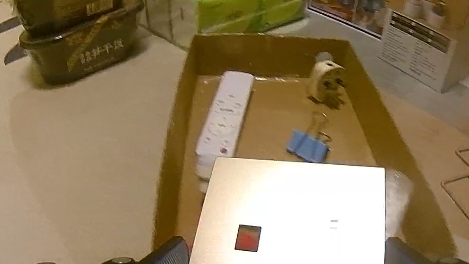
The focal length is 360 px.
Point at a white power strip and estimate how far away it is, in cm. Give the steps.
Position in the image: (224, 116)
Endpoints: (205, 120), (240, 130)
Apparent size = √((240 − 205)² + (130 − 120)²) = 36 px
True size ≈ 4.2 cm
Depth = focal length × true size ÷ apparent size = 360 × 4.2 ÷ 36 = 42.0 cm
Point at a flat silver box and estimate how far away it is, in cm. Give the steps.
Position in the image: (291, 244)
Endpoints: (194, 243), (384, 256)
Apparent size = √((384 − 194)² + (256 − 243)²) = 190 px
True size ≈ 8.3 cm
Depth = focal length × true size ÷ apparent size = 360 × 8.3 ÷ 190 = 15.7 cm
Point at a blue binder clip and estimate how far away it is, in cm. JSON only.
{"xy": [309, 143], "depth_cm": 37.4}
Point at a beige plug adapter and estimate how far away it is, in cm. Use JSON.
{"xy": [326, 82], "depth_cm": 44.0}
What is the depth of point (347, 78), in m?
0.472
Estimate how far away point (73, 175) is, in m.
0.328
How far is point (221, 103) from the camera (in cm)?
40.4
